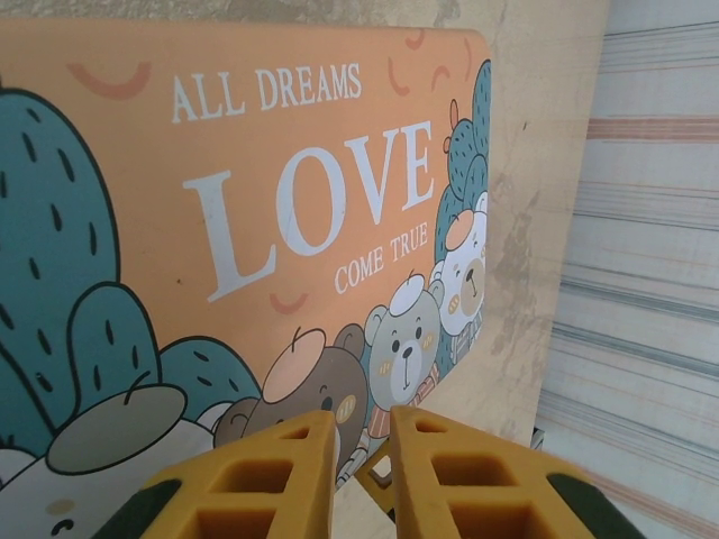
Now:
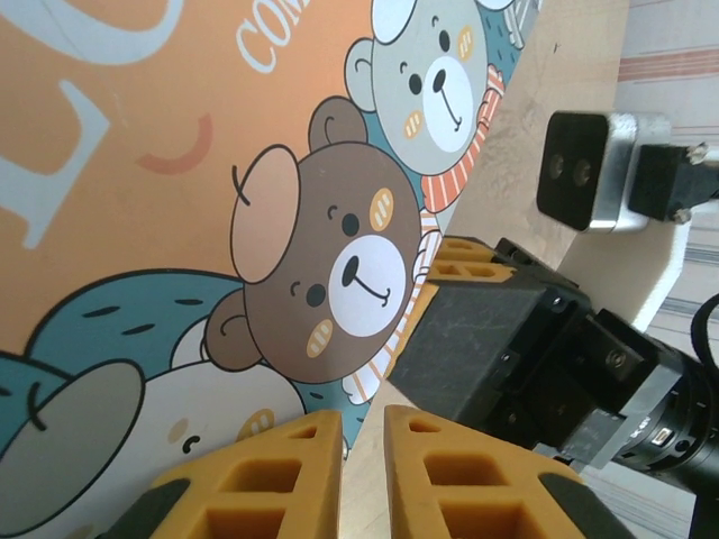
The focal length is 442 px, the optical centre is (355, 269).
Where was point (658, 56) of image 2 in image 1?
[623, 120]
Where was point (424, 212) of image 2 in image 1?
moved
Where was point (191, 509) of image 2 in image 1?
on the gripper
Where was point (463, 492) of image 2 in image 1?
on the gripper
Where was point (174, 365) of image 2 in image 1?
moved
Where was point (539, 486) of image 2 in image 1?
on the gripper
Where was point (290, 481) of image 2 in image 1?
on the gripper
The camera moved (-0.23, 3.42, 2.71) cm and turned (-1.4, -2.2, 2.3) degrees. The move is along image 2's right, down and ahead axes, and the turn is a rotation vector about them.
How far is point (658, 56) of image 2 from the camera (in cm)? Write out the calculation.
Match in image 1: (623, 120)
Lens distortion: small
Without the rotation = (623, 120) rotated by (1.4, 2.2, -2.3) degrees = (643, 93)
Parallax in y = 93 − 56 = 37 px
Pixels from centre = 93 − 269 = -176 px
Depth = (focal length × move down − pixels from centre × move ahead) / parallax = (442 × 3.42 − (-176) × 2.71) / 37 = (1511.64 − (-476.96)) / 37 = 1988.6 / 37 = 53.7 cm
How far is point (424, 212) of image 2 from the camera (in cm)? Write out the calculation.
Match in image 1: it moved, so can't triangulate
Estimated depth ≈ 11.1 cm
